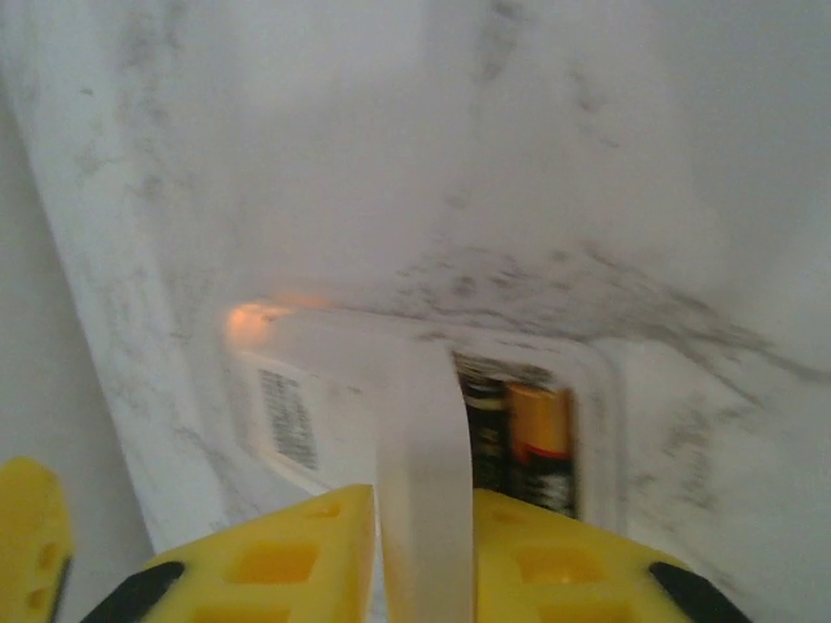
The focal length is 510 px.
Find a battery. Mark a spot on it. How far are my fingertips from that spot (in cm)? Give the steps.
Where the fingertips would meet: at (418, 512), depth ≈ 9.3 cm
Battery: at (540, 412), depth ≈ 8.6 cm
Ahead = object depth − fingertip depth = 8.6 − 9.3 = -0.7 cm
Right of the fingertips ≈ 2.0 cm
Down from the fingertips ≈ -2.0 cm
Total distance = √(ahead² + right² + down²) = √((-0.7)² + 2.0² + (-2.0)²) = 2.9 cm
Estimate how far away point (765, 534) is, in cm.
7.2
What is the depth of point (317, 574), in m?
0.062
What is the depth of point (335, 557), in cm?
6.6
